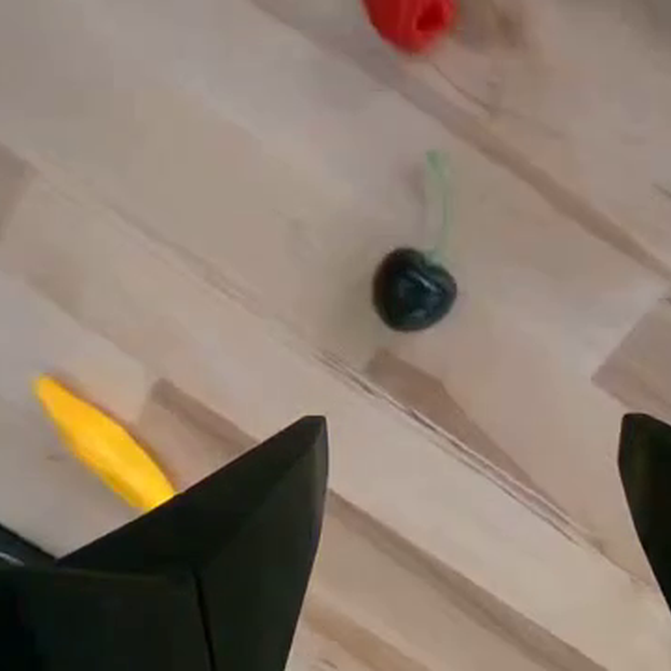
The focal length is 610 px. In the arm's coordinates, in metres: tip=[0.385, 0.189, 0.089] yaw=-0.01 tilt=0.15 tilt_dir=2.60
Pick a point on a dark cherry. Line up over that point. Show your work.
Dark cherry: at (414, 280)
Going straight down, the gripper lands at: (494, 312)
Offset right in the image ≈ -0.024 m
Offset up in the image ≈ 0.015 m
Image right, in the arm's axes = (cos(yaw), sin(yaw)) = (cos(-0.01), sin(-0.01)) = (1.000, -0.010)
Image up, in the arm's axes = (-sin(yaw), cos(yaw)) = (0.010, 1.000)
Move = offset right × image right + offset up × image up = -0.024 × (1.000, -0.010) + 0.015 × (0.010, 1.000) = (-0.024, 0.015) m
Target = tip + move = (0.385, 0.189) + (-0.024, 0.015) = (0.361, 0.204) m
Length of the move = √((-0.024)² + 0.015²) = 0.028 m
Already lined up (within 0.02 m)? 0.028 ≥ 0.02, so no
